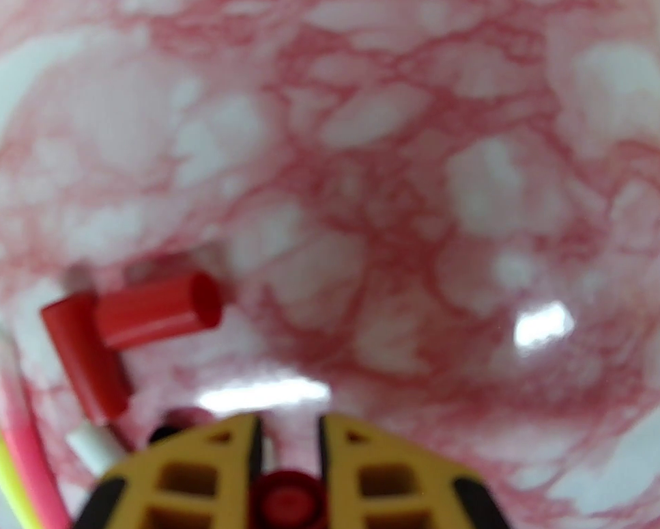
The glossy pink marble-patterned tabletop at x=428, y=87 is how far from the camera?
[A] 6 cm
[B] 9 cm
B
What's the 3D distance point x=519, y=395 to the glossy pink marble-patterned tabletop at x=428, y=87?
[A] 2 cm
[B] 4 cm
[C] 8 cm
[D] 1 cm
C
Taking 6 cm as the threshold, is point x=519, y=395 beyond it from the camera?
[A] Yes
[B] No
A
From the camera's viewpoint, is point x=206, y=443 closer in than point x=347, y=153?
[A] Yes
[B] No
A
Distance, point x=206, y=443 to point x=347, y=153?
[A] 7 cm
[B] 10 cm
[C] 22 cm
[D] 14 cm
A
